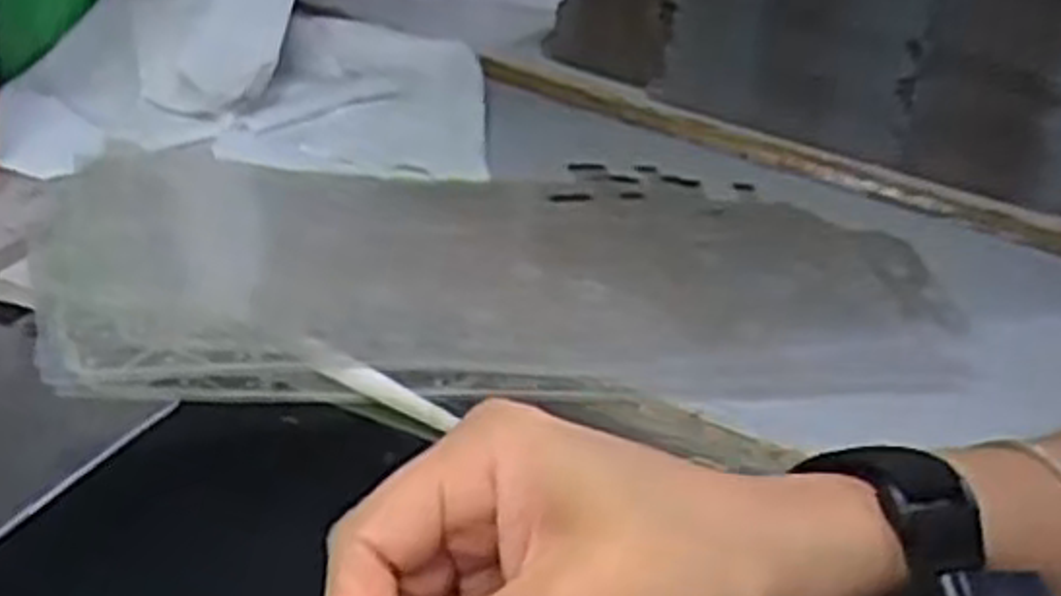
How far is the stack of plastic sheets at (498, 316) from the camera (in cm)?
51.5
